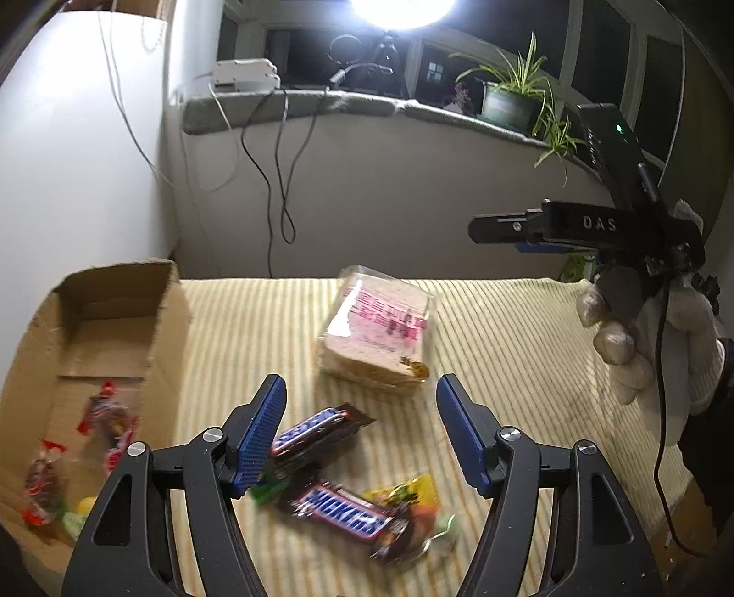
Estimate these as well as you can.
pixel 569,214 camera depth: 109 mm.
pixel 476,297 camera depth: 323 mm.
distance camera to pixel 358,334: 216 mm.
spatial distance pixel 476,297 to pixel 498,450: 278 mm.
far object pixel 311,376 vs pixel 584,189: Pixel 584,189.
